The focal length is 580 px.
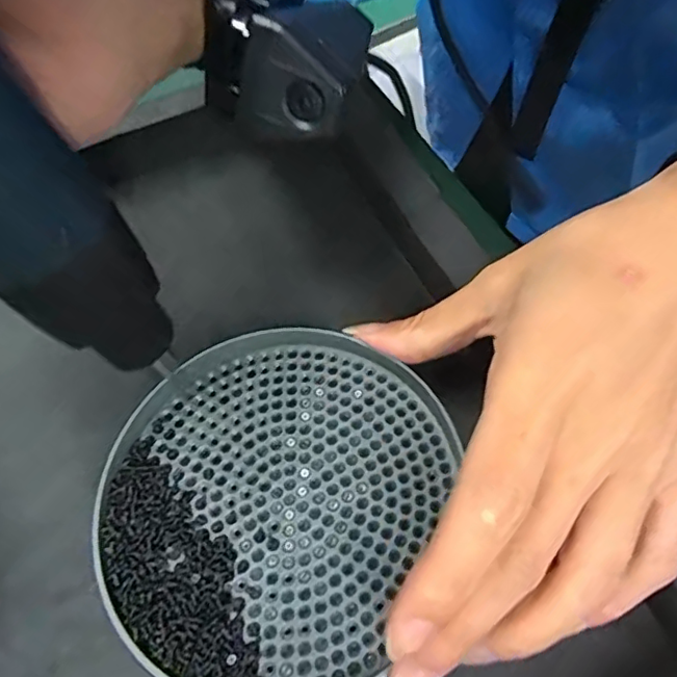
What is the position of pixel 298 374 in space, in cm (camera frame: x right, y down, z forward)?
(-1.4, 1.3, 21.4)

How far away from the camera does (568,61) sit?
0.410 metres

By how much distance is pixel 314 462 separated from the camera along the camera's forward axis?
0.198m

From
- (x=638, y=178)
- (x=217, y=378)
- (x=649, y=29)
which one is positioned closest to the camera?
(x=217, y=378)

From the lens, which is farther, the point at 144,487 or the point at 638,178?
the point at 638,178

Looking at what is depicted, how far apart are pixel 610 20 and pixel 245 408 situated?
360 millimetres

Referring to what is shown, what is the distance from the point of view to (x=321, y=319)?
0.242 m

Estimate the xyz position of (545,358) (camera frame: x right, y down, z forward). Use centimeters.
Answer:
(5.1, 0.5, 14.1)

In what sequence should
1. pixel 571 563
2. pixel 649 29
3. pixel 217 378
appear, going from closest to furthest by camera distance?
pixel 571 563 → pixel 217 378 → pixel 649 29

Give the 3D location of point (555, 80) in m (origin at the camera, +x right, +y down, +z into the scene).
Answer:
(0.163, -0.194, 0.423)

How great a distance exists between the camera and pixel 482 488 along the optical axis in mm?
135

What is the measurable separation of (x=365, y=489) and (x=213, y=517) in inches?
1.95

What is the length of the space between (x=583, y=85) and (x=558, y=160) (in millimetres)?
68

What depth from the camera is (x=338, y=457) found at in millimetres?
199

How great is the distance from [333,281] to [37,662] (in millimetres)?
162

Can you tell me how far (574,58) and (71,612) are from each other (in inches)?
17.35

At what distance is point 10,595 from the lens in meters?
0.194

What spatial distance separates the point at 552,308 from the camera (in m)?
0.149

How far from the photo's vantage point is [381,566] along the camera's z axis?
18.3cm

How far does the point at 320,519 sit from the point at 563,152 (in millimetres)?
398

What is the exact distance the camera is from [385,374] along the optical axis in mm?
213

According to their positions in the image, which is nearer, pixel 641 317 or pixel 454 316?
pixel 641 317

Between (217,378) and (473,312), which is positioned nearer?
(473,312)
